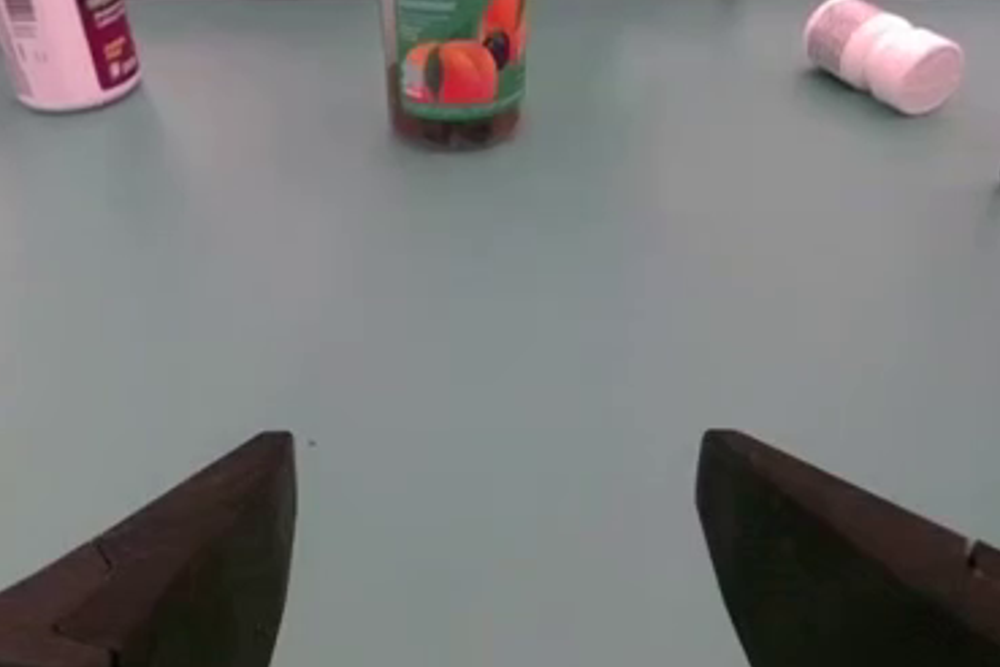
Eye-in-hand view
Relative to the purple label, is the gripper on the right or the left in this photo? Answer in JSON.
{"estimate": "right"}

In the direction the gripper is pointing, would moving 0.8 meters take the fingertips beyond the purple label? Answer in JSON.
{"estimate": true}

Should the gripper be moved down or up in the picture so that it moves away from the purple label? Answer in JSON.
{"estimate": "down"}

